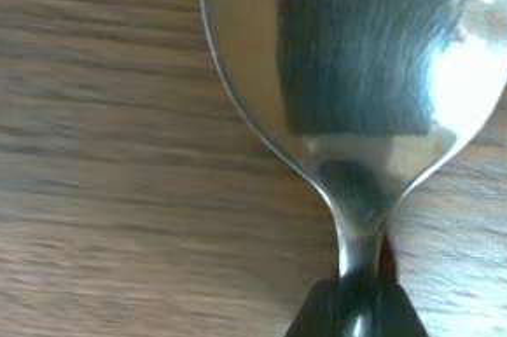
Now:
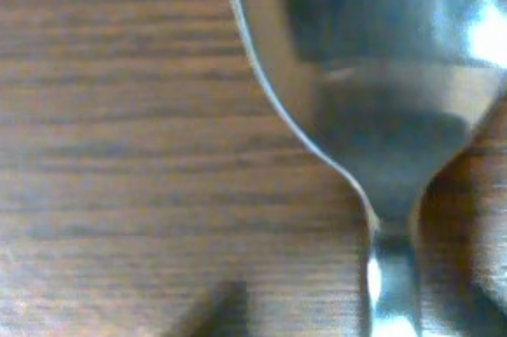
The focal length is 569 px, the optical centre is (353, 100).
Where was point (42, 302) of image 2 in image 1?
out of view
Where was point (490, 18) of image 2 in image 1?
moved
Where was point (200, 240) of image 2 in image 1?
out of view
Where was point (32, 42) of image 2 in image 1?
out of view
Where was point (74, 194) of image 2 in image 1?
out of view
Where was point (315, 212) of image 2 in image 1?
out of view
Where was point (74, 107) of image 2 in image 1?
out of view
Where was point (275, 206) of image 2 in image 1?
out of view
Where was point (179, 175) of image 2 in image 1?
out of view
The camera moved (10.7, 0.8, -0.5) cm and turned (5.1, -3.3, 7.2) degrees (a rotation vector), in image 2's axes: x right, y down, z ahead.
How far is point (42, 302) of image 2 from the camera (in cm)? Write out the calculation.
In image 1: out of view, so can't triangulate
Depth by eye: about 9.8 cm
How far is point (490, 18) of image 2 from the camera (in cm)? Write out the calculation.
In image 1: it moved, so can't triangulate
Depth by eye: about 7.8 cm
